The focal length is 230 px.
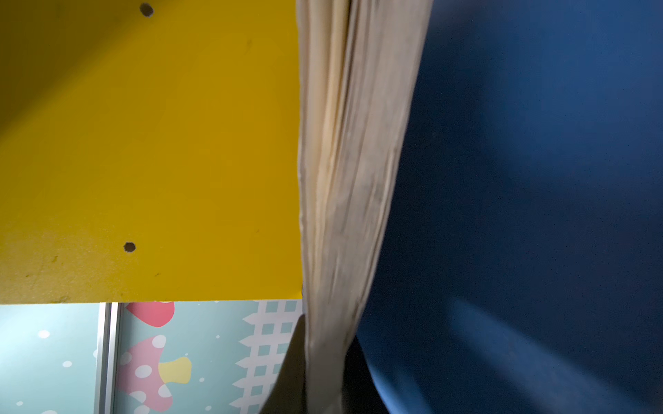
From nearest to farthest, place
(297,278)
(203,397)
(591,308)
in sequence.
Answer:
(591,308)
(297,278)
(203,397)

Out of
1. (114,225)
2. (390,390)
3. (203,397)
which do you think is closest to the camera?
(390,390)

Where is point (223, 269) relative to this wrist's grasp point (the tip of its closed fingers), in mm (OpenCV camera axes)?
(-73, -2, 74)

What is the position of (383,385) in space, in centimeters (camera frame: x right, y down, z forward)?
(2.7, 8.2, 10.8)

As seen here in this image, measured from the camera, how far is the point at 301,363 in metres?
0.069

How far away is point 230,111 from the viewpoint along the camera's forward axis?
0.489 ft

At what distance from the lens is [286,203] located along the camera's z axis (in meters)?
0.174

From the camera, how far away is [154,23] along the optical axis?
12.8 cm

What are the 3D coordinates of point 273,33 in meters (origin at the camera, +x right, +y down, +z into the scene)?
(-0.034, -0.099, 0.148)

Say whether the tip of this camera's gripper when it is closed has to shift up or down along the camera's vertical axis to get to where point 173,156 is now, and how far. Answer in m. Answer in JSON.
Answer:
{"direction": "up", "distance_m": 0.075}

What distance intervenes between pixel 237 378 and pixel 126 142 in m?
0.683

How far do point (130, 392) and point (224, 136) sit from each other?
69.8 centimetres

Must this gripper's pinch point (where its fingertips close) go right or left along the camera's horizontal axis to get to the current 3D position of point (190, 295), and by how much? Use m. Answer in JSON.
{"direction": "left", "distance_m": 0.095}

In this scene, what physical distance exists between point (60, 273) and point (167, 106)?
0.112 metres

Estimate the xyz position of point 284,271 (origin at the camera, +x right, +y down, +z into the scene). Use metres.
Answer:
(-0.033, 0.055, 0.185)

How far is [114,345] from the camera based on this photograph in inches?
18.70

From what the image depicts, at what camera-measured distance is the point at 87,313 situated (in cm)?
46.7

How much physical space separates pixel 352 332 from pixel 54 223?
0.176m

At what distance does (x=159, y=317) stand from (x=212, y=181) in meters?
0.534

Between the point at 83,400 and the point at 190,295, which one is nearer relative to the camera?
the point at 190,295

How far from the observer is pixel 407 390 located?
0.311 feet

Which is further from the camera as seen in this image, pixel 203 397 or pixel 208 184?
pixel 203 397

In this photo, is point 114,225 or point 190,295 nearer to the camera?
point 114,225

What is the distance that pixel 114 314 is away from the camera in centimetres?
46.7

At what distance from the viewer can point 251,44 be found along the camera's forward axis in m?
0.145

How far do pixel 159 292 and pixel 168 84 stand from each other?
0.126 meters

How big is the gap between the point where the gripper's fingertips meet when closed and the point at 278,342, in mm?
637
